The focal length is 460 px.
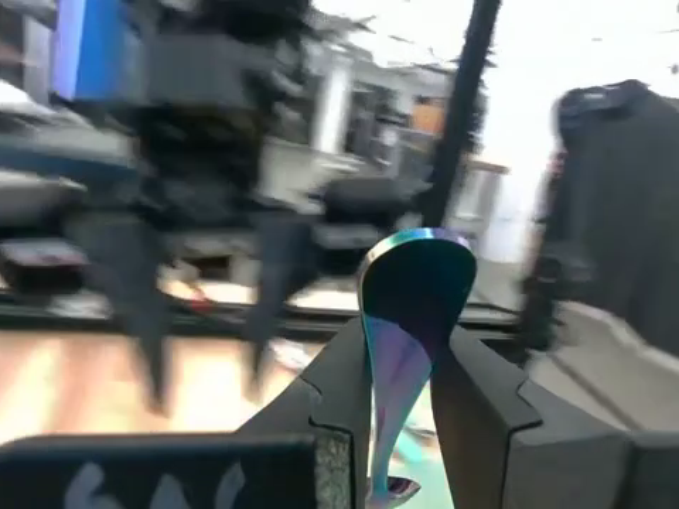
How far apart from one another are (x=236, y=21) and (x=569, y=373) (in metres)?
2.88

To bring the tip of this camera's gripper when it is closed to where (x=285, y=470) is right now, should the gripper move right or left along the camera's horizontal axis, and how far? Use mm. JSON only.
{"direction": "left", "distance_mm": 19}

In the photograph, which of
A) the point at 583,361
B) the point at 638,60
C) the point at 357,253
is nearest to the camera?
the point at 357,253

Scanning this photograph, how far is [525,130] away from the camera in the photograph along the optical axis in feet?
12.78

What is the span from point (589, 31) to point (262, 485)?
472.3 cm

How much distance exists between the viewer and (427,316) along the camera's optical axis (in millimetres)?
86

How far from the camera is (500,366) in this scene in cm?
7.7

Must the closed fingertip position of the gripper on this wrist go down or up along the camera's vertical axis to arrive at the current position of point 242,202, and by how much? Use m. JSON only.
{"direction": "up", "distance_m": 0.044}

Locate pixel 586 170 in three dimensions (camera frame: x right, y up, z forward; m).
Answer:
(0.418, 0.142, 0.756)

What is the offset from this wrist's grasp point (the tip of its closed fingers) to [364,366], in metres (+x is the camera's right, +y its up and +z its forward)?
(-0.010, 0.000, -0.029)

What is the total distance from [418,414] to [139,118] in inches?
16.49

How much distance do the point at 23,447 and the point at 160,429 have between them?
42.9 centimetres

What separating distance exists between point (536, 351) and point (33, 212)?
0.74m

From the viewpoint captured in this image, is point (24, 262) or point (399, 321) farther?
point (24, 262)

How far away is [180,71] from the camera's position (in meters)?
0.18

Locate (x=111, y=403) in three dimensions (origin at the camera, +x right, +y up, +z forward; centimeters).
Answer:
(-21.5, -14.1, 43.8)

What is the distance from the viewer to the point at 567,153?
78.4 centimetres

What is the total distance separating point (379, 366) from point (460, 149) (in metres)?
0.53

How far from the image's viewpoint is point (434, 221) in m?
0.61

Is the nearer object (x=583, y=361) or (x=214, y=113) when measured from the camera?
(x=214, y=113)

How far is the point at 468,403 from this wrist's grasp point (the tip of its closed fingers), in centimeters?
3.8

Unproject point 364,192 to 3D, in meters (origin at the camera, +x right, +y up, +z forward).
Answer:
(0.012, 0.028, 0.213)

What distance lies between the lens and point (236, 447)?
0.04m

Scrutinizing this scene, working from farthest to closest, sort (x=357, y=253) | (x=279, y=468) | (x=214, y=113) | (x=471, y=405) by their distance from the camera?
(x=357, y=253)
(x=214, y=113)
(x=471, y=405)
(x=279, y=468)

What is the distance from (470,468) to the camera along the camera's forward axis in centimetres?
7.2

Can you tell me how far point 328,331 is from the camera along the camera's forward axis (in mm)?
629
